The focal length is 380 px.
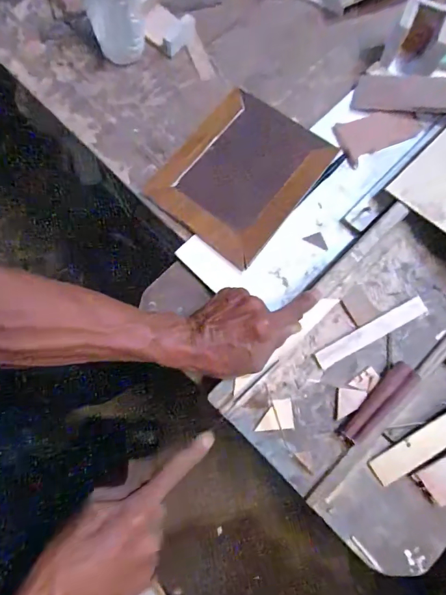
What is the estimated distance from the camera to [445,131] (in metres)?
0.451

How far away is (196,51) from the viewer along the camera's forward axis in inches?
20.25

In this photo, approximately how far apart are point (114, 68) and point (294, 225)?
315 mm

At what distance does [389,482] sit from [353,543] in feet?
0.236

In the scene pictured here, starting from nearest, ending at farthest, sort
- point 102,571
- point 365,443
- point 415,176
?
point 102,571
point 365,443
point 415,176

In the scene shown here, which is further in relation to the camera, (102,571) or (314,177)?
(314,177)

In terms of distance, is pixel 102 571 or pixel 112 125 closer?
pixel 102 571

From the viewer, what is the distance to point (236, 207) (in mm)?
458

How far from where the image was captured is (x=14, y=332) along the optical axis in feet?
0.868

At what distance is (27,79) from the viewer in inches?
19.20

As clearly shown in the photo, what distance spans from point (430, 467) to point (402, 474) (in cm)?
2.9

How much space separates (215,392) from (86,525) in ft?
0.514

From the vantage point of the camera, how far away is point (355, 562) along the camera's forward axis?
107.0cm

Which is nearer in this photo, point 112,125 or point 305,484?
point 305,484

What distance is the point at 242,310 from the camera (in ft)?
1.180

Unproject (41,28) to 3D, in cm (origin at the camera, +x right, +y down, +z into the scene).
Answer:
(-23.8, -35.3, 50.3)

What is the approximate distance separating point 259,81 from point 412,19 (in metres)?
0.194

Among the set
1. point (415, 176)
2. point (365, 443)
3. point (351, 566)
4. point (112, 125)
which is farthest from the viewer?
point (351, 566)

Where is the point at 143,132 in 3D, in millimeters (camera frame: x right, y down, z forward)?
(-101, -208, 483)

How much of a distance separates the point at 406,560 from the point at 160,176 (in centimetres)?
50.2

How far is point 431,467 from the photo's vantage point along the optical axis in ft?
1.321

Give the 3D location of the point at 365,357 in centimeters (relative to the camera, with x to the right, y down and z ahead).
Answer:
(15.6, 6.6, 42.0)

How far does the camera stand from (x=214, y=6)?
53.1 centimetres
